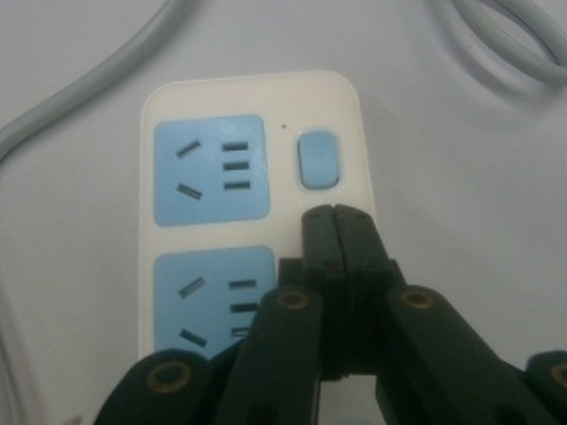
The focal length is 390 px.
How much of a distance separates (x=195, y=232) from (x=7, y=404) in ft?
0.287

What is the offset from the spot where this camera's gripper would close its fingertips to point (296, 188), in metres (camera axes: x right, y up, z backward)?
(-0.009, 0.016, -0.003)

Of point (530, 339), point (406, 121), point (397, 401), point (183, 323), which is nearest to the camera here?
point (397, 401)

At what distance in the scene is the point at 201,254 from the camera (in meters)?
0.111

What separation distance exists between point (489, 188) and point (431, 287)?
0.045 metres

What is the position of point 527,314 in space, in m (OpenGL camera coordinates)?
(0.086, -0.036, -0.132)

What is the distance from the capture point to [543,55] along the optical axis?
0.155 metres

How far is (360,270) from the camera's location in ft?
0.250

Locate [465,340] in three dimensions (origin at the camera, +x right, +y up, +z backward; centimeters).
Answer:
(2.9, -2.1, -6.0)

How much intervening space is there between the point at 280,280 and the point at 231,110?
0.189 ft

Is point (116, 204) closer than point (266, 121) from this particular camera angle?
No

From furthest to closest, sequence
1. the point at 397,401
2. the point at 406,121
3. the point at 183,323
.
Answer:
the point at 406,121 > the point at 183,323 > the point at 397,401

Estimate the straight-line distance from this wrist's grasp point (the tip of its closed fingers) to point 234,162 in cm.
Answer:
3.7

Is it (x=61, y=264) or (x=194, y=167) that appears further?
(x=61, y=264)

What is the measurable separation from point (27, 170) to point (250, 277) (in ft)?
0.339

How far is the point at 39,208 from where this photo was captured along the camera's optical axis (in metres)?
0.146

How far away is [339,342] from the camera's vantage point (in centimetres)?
7.9

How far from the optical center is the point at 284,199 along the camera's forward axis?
11.4 centimetres

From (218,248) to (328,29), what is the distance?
109mm

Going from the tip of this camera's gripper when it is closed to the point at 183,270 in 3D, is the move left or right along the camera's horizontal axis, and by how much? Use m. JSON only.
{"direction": "left", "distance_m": 0.041}

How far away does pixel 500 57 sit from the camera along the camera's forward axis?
0.145 meters

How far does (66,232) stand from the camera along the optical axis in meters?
0.143

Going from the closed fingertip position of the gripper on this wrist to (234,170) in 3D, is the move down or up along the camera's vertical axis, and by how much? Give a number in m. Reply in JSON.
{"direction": "up", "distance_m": 0.021}

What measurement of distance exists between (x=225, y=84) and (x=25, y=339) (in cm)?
11.1

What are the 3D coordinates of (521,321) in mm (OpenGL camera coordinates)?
(84, -38, -131)

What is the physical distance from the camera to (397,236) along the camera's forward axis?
14.0 centimetres

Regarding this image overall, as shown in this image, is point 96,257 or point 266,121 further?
point 96,257
